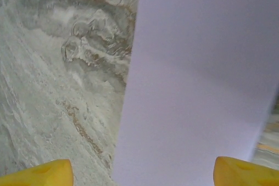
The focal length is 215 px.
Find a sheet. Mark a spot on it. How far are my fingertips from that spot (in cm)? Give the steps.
Where the fingertips would meet: at (143, 168), depth ≈ 9.3 cm
Sheet: at (206, 82), depth ≈ 13.5 cm
Forward = object depth − fingertip depth = 13.5 − 9.3 = 4.2 cm
Right of the fingertips ≈ 4.0 cm
Down from the fingertips ≈ -3.9 cm
Distance = √(forward² + right² + down²) = √(4.2² + 4.0² + (-3.9)²) = 7.0 cm
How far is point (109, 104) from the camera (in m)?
0.190
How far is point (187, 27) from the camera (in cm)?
13.7
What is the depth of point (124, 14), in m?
0.166
